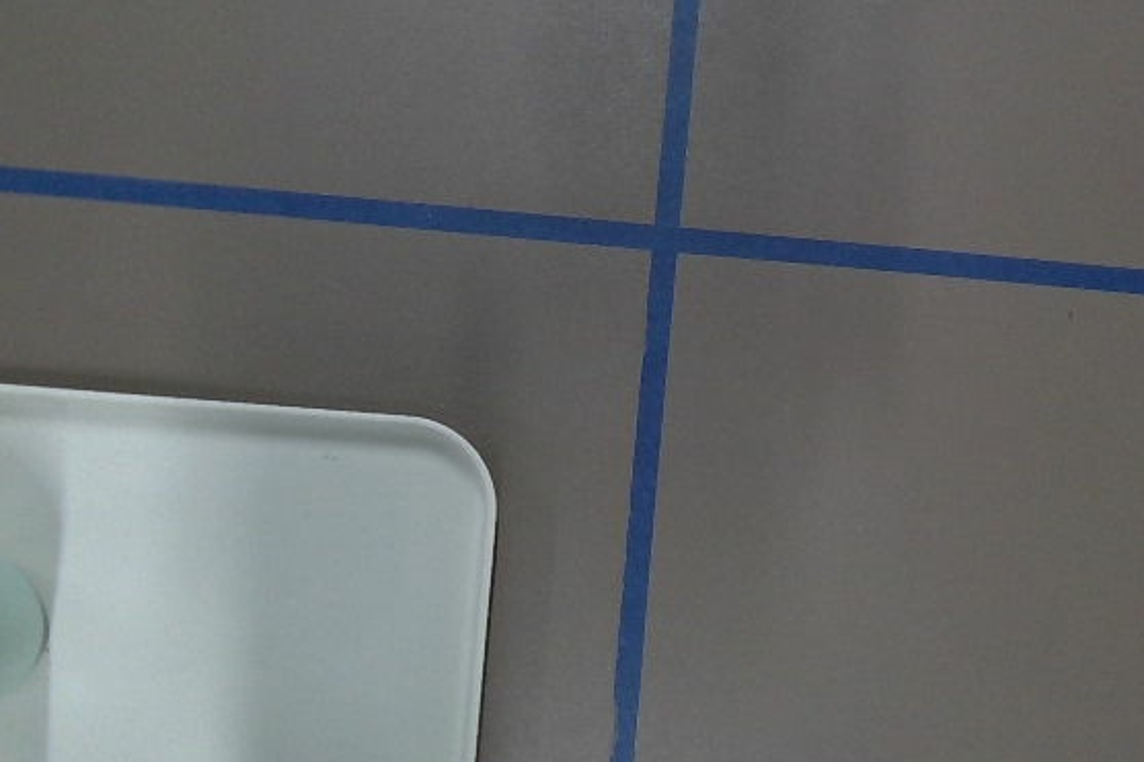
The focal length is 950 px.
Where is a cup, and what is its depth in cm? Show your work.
Position in the image: (5, 631)
Endpoints: (16, 565), (16, 691)
Span in the image = 691 - 565 = 126 px
Physical span ~ 4.7 cm
Depth = focal length * physical span / span in the image = 950 * 4.7 / 126 = 35.4 cm
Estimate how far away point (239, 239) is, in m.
0.368
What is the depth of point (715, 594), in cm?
37.0
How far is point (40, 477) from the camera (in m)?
0.360
